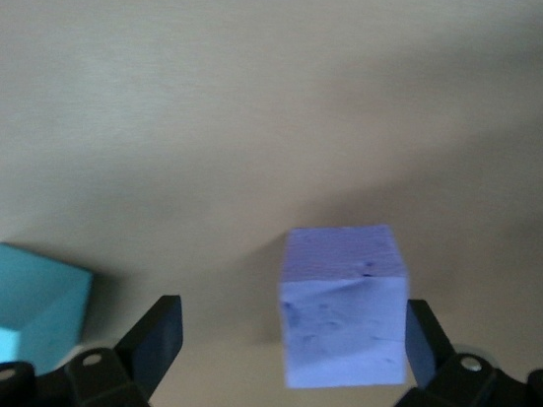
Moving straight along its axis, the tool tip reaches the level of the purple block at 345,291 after 0.01m.
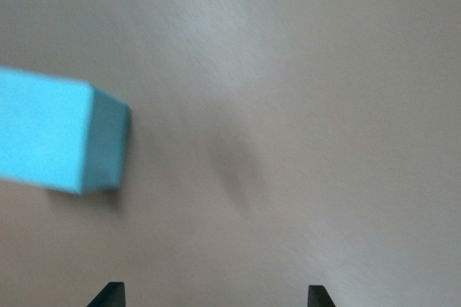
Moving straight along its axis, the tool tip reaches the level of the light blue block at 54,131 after 0.02m.
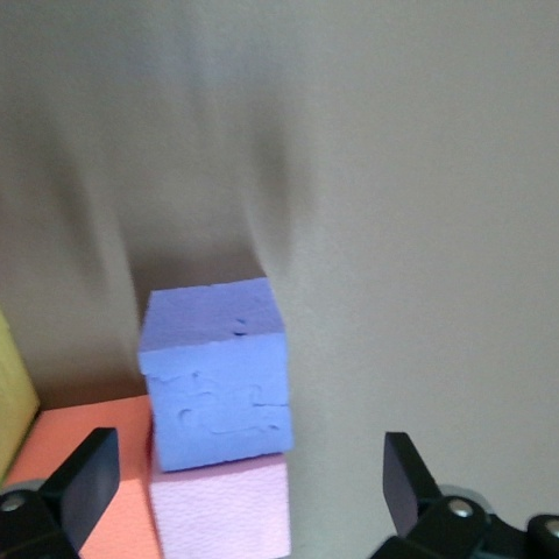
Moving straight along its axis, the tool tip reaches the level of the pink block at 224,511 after 0.02m.
